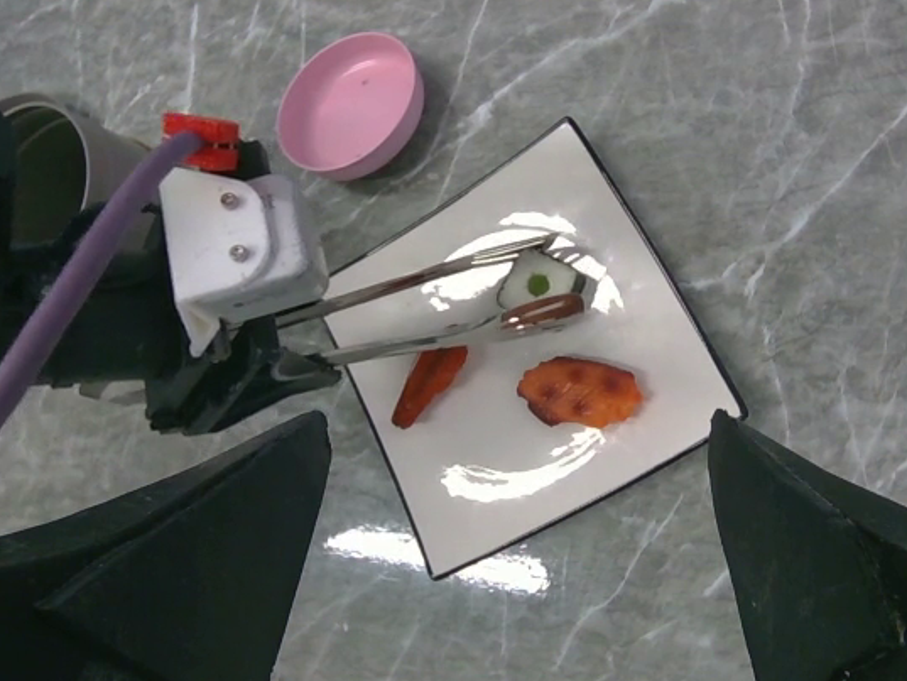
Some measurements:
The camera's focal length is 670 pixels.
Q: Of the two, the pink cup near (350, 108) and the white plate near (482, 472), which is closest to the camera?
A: The white plate
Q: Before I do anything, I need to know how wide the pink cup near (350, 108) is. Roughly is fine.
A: 11 centimeters
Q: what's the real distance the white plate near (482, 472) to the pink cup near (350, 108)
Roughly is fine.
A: 28 centimeters
